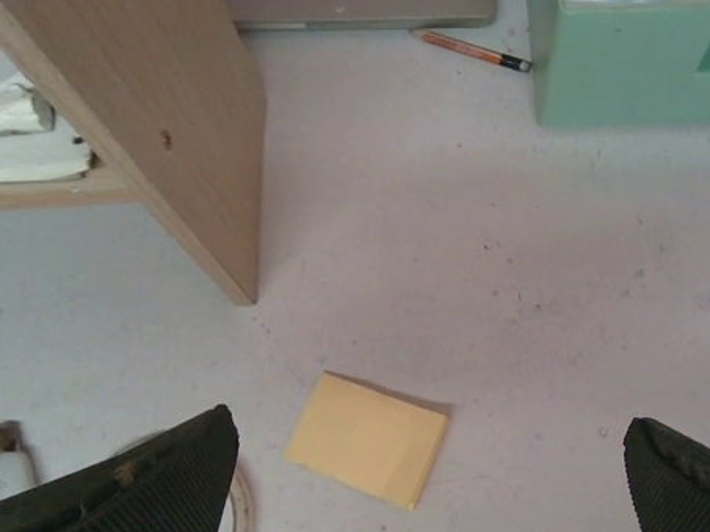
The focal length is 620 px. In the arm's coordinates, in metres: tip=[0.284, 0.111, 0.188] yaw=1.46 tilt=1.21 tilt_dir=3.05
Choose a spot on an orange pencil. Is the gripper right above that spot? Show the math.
Orange pencil: at (427, 35)
Spot straight below the gripper: (448, 505)
Gap right in the picture ~ -0.017 m
Gap up in the picture ~ 0.302 m
Picture right, in the arm's axes = (cos(yaw), sin(yaw)) = (cos(1.46), sin(1.46)) = (0.111, 0.994)
Picture up, in the arm's axes = (-sin(yaw), cos(yaw)) = (-0.994, 0.111)
Move = gap right * picture right + gap up * picture up = -0.017 * (0.111, 0.994) + 0.302 * (-0.994, 0.111) = (-0.302, 0.017) m
New position = tip + move = (0.284, 0.111) + (-0.302, 0.017) = (-0.018, 0.128) m
Distance to move = sqrt((-0.302)**2 + 0.017**2) = 0.302 m
Lined up (within 0.02 m)? 0.302 >= 0.02, so no
